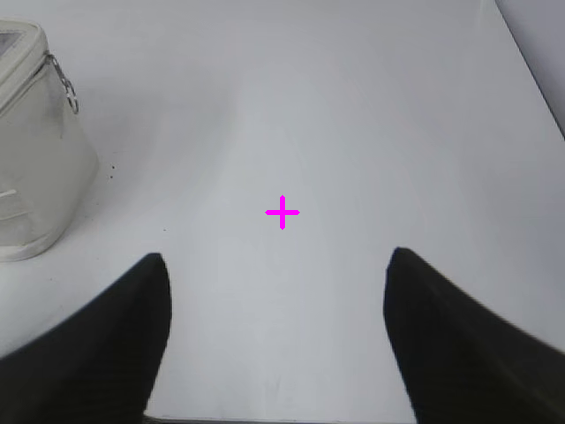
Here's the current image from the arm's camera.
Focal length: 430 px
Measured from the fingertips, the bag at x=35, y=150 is 290mm away.
